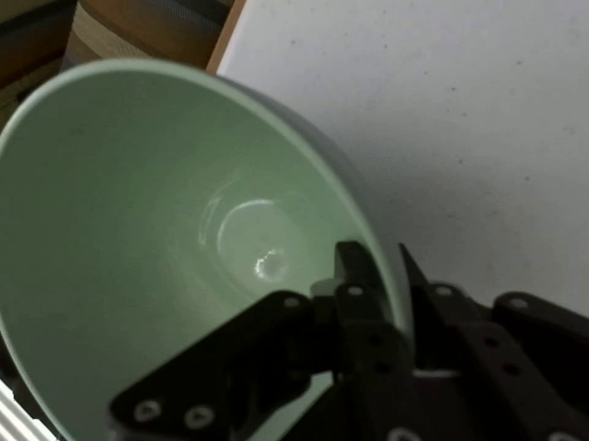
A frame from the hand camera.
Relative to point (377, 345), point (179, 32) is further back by 6.2 inches.
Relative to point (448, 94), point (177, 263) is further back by 1.8 inches.
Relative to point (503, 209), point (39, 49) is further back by 7.4 inches.
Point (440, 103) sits 6.4 inches from the camera.
